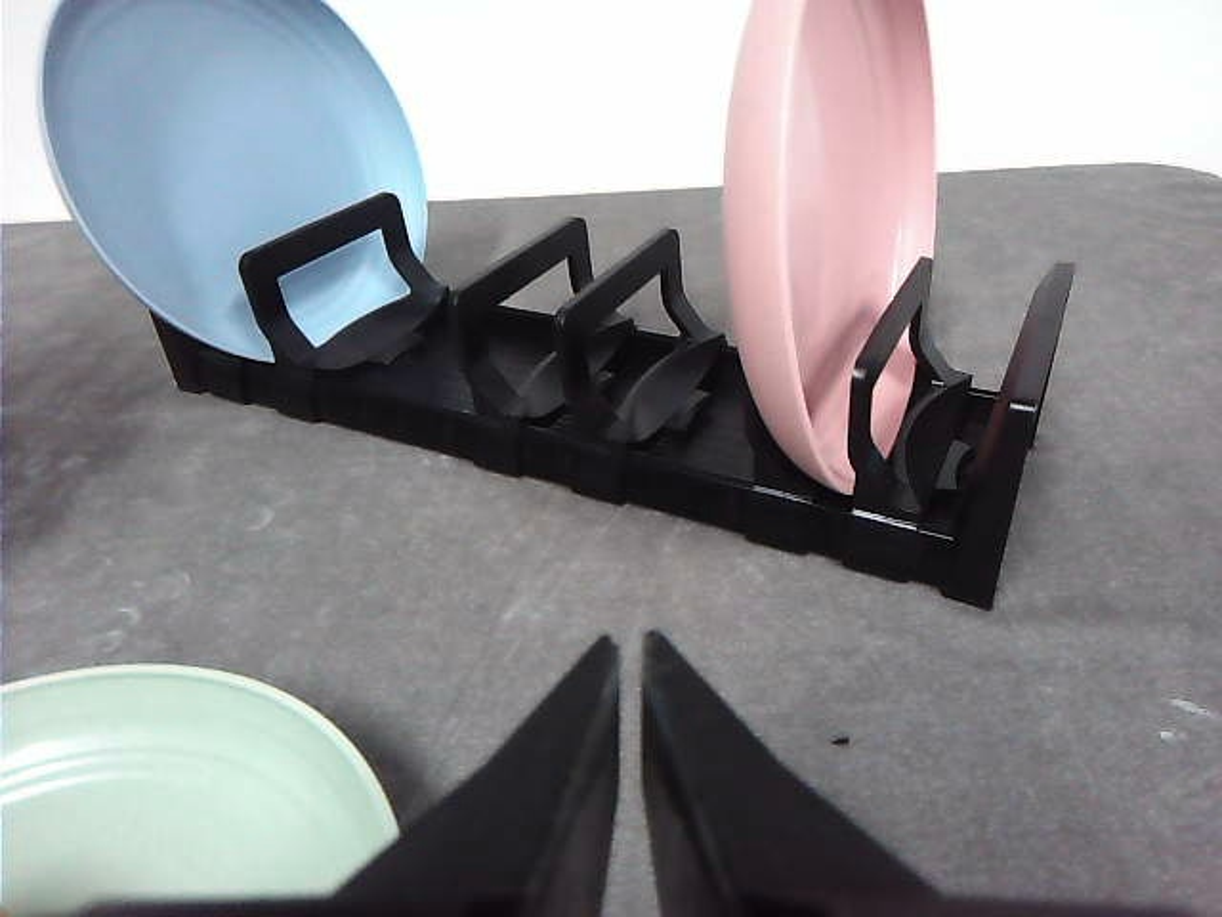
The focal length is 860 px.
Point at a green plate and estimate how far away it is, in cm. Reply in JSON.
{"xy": [159, 782], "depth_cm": 23.7}
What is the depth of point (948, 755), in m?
0.244
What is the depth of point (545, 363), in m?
0.393
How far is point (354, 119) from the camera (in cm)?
47.9
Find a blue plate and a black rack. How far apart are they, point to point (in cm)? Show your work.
Blue plate: pixel (214, 125), depth ≈ 42.5 cm
Black rack: pixel (579, 400), depth ≈ 34.7 cm
Offset in the image plane ≈ 23.0 cm
Depth offset = 42.5 − 34.7 = 7.8 cm
Distance = √(offset in the image plane² + depth offset²) = √(23.0² + 7.8²) = 24.3 cm
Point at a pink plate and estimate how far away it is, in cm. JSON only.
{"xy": [829, 151], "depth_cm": 33.0}
